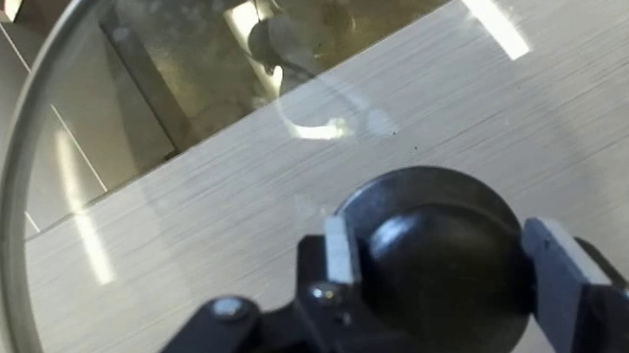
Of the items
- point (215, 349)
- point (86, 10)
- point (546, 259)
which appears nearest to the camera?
point (215, 349)

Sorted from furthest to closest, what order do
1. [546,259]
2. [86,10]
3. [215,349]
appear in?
[86,10], [546,259], [215,349]

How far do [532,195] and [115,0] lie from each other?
0.249 meters

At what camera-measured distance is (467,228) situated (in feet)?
0.501

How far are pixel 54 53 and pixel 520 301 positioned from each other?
0.506 feet

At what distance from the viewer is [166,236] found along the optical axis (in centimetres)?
37.0

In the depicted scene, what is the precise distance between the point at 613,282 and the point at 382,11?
11.2 cm

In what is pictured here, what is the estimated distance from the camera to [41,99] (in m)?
0.201

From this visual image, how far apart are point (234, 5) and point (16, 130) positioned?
7.8 cm

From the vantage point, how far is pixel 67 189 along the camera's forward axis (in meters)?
0.206

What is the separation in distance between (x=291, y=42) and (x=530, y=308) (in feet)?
0.355

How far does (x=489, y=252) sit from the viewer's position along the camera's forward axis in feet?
0.500

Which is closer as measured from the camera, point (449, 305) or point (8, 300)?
point (449, 305)

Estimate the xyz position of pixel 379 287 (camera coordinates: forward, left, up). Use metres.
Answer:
(0.154, -0.016, -0.027)

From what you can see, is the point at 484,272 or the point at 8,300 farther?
the point at 8,300

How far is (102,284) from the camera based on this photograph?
1.237 ft

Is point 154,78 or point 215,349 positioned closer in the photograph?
point 215,349

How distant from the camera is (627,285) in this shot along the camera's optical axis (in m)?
0.128

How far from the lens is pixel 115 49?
0.202 m

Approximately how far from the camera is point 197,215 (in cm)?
36.7

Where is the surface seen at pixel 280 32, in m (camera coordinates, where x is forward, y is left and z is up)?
(0.204, 0.011, 0.046)

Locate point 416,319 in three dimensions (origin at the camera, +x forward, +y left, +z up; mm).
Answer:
(153, -25, -35)

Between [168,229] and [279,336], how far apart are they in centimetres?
26.4
